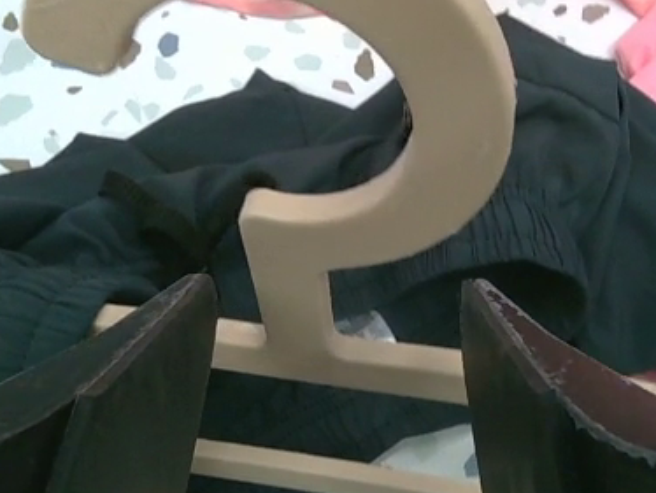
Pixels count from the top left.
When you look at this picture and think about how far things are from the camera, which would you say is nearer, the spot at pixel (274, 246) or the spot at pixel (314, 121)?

The spot at pixel (274, 246).

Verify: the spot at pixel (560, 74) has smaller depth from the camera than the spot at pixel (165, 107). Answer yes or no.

Yes.

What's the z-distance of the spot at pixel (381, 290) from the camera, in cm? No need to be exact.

31 centimetres.

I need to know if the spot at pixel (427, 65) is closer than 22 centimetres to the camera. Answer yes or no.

Yes.

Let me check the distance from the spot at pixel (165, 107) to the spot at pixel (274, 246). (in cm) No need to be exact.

27 centimetres.

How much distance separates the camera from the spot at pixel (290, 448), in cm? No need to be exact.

31 centimetres.

